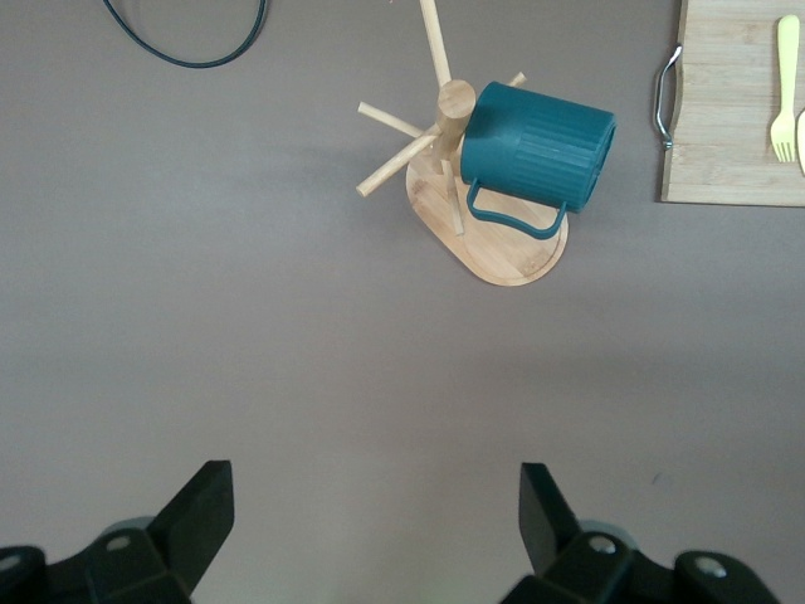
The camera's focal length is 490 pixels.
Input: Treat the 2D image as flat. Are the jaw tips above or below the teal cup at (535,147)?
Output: below
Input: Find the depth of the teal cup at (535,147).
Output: 35.0cm
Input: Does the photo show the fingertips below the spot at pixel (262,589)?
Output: no
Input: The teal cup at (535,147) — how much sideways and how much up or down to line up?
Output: right by 10.3cm, then up by 16.0cm
